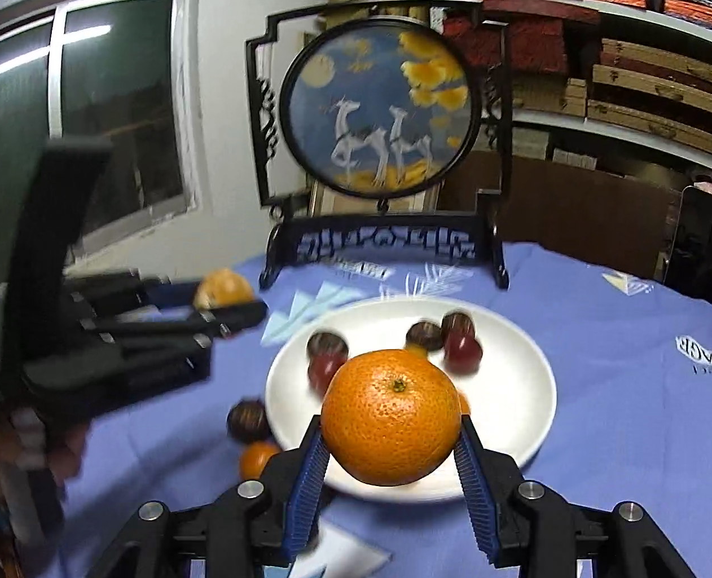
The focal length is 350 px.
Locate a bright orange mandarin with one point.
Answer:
(391, 418)

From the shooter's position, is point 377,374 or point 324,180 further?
point 324,180

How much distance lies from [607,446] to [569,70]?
1.122m

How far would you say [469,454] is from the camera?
0.085 metres

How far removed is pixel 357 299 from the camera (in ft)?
1.579

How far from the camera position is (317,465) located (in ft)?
0.306

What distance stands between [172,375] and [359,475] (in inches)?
3.16

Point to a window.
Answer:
(69,116)

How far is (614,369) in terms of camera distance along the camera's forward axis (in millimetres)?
294

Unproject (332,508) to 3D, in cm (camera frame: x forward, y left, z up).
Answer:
(21.0, 2.1, -15.3)

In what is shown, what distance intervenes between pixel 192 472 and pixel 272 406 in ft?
0.314

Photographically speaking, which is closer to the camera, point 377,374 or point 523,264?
point 377,374

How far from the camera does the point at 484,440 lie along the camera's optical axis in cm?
24.3

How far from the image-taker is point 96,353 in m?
0.102

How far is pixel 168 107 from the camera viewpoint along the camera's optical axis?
1139 millimetres

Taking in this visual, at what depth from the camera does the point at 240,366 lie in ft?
1.208

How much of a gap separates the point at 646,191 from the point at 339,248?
0.965 metres

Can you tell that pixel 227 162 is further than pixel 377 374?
Yes

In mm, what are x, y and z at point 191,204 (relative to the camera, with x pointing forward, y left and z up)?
(1353, 709, 377)
